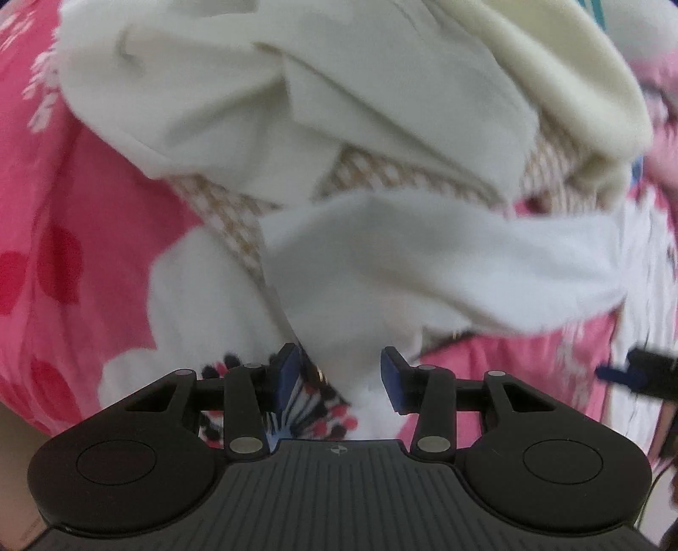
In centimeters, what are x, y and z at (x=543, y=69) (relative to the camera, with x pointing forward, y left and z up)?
(11.9, -11.2, 11.6)

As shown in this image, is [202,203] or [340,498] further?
[202,203]

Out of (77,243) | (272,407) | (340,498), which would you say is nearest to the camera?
(340,498)

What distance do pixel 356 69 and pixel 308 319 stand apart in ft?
0.360

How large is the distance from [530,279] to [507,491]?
0.611 ft

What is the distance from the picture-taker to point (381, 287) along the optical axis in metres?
0.150

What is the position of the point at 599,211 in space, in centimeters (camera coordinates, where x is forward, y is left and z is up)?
(24.2, -26.8, 7.1)

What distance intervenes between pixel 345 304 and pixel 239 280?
0.050m

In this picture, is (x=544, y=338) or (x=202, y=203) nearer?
(x=202, y=203)

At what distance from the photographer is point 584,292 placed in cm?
23.0

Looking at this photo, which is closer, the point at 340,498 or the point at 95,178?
the point at 340,498

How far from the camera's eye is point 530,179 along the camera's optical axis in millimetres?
165

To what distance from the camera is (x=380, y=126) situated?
12.6 centimetres

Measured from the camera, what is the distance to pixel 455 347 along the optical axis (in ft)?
0.591

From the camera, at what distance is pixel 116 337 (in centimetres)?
12.1

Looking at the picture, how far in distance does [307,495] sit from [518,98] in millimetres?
185

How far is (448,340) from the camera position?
0.177 metres

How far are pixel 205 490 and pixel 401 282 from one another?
0.126 meters

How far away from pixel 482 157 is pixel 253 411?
0.475 feet

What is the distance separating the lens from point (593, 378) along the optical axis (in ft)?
0.816

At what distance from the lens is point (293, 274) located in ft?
0.446

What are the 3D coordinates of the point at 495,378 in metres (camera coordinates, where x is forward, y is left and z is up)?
(0.088, -0.048, -0.031)

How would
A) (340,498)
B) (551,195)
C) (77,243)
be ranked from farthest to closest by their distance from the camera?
(551,195) → (77,243) → (340,498)
